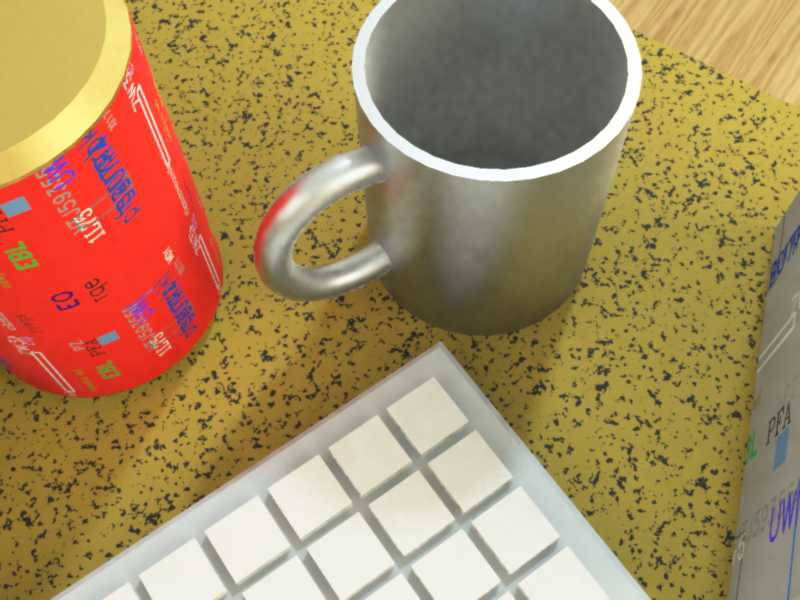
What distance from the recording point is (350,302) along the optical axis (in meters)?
0.286

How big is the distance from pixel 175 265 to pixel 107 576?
0.267 ft

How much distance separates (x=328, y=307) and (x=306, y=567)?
83mm

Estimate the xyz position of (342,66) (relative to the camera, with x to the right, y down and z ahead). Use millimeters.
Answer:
(-21, -83, 331)

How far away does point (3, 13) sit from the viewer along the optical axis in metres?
0.196

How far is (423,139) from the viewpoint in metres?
0.295

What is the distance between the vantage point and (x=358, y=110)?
226 mm

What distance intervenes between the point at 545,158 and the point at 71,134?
0.524 ft

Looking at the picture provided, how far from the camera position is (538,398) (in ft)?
0.887

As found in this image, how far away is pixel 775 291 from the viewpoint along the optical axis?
27.4 cm

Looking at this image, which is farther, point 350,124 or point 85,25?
point 350,124

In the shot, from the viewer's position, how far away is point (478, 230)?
0.227 metres

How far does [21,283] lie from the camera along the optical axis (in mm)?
209

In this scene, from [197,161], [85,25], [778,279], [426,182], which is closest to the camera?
[85,25]

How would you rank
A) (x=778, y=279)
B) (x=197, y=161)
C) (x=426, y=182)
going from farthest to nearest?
(x=197, y=161) → (x=778, y=279) → (x=426, y=182)

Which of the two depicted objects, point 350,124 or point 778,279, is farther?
point 350,124

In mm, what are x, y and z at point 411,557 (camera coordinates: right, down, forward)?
(3, 66, 236)

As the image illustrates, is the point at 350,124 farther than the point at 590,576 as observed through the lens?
Yes

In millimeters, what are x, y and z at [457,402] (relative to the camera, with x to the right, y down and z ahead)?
(16, 28, 255)

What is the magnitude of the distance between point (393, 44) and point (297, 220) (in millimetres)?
59

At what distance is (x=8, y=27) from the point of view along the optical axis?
0.194m

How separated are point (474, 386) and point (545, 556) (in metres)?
0.050

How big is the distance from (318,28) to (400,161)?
0.143 meters
